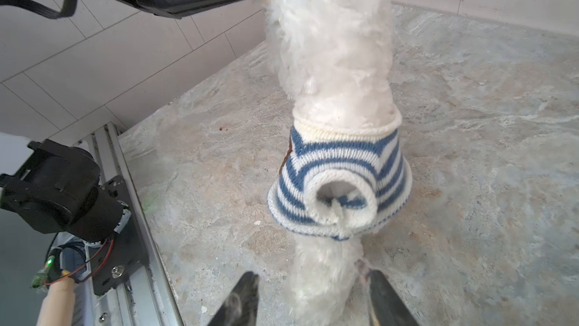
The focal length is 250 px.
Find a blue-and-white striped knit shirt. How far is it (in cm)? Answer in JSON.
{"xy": [362, 163], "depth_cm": 17.0}
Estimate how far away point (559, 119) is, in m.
0.349
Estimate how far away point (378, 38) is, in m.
0.173
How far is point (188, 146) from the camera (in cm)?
49.7
